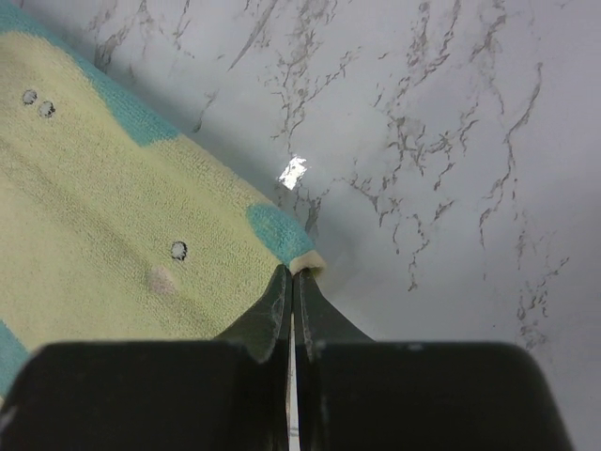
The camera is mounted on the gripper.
please estimate depth for point (x=164, y=101)
Answer in inches.
Answer:
Approx. 7 inches.
Which has more distance from the camera: point (x=598, y=93) or point (x=64, y=300)?
Answer:
Point (x=64, y=300).
Estimate how far point (x=164, y=101) lies from point (x=64, y=300) in the physical scene. Answer in inches.
Answer:
Approx. 5 inches.
What is the distance between the camera and point (x=520, y=232), in inches?
Answer:
Approx. 5 inches.
